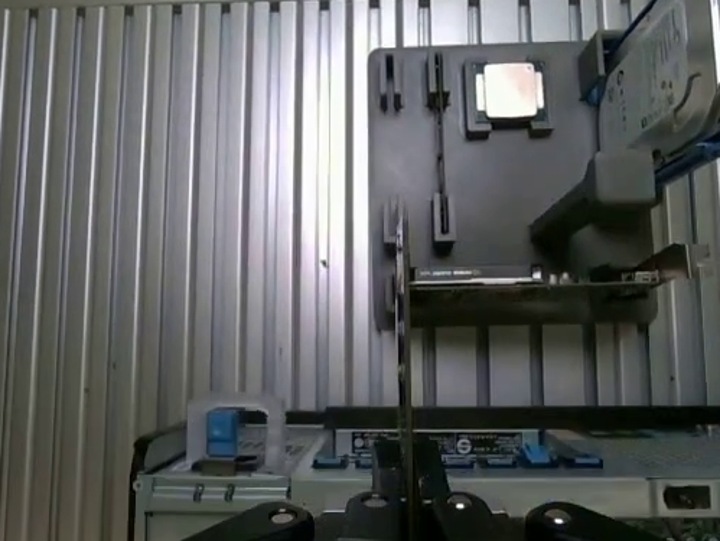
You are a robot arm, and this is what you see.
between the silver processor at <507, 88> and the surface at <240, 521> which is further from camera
the silver processor at <507, 88>

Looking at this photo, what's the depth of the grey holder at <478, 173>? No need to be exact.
0.43 m

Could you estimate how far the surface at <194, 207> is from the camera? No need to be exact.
0.44 m

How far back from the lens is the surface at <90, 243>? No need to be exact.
0.44 m

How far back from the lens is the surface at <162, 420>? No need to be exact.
0.41 m

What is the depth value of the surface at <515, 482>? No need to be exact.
0.24 m

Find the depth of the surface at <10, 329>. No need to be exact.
0.43 m

